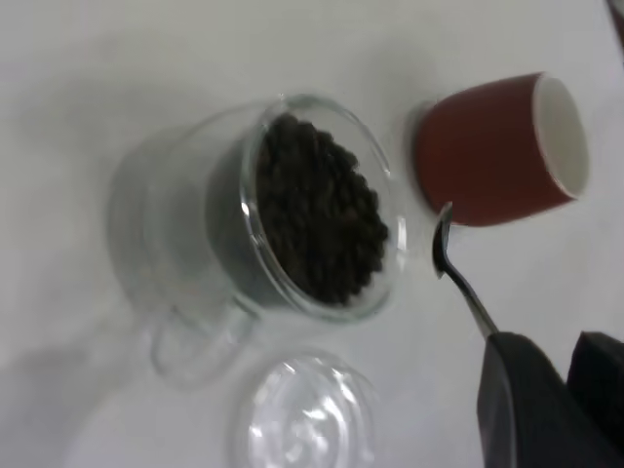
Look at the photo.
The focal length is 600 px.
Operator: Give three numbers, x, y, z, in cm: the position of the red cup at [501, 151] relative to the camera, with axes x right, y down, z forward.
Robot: (10.7, -5.3, 35.3)
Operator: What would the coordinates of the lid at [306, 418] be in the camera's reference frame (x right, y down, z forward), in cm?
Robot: (-0.6, 9.1, 30.5)
